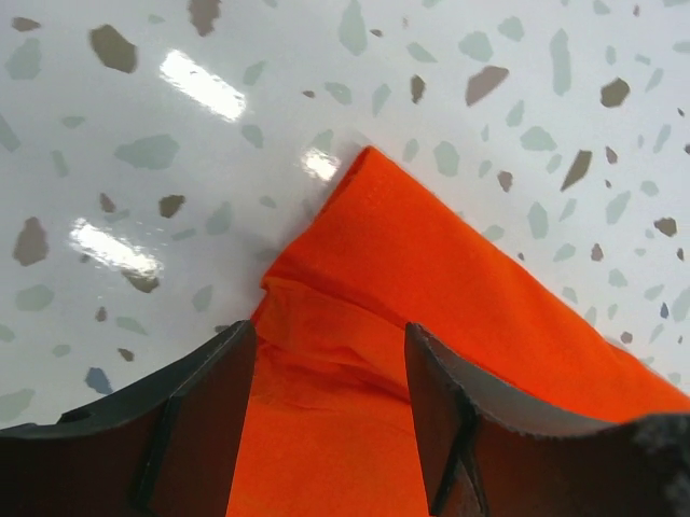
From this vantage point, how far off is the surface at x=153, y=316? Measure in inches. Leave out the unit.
7.6
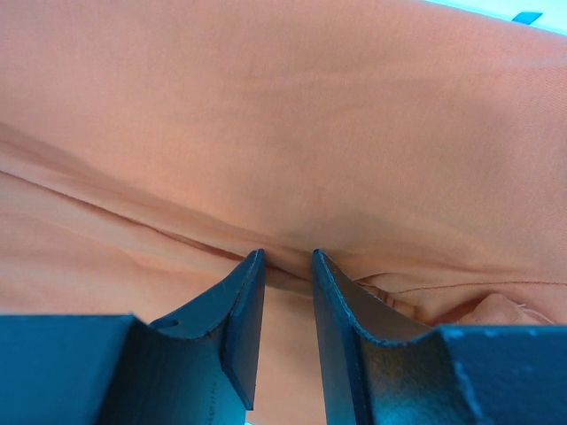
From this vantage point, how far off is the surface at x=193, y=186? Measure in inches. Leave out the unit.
6.0
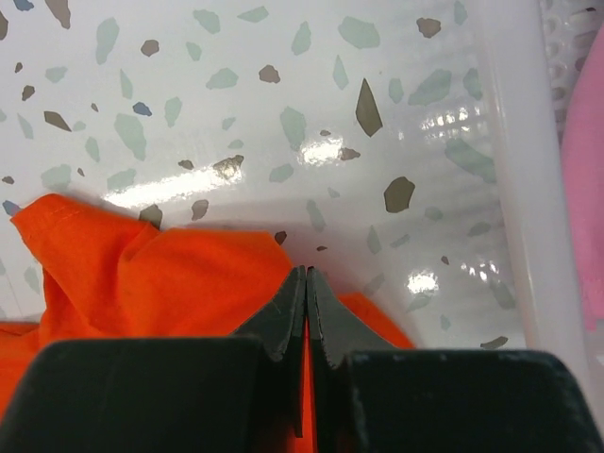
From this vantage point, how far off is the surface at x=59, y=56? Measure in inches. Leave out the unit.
7.9
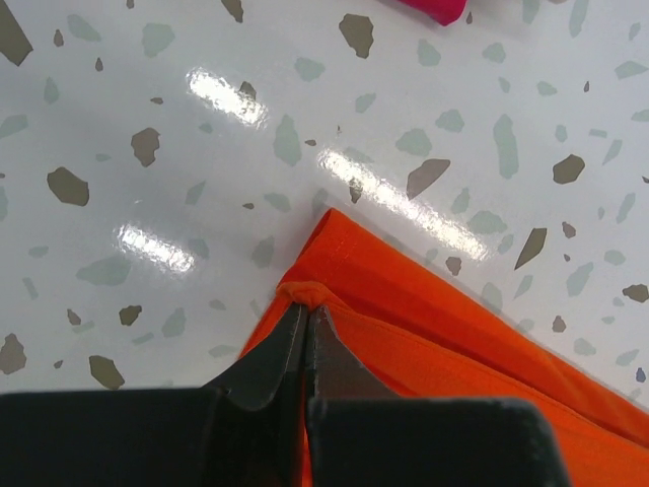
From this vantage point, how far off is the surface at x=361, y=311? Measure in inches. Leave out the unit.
8.1
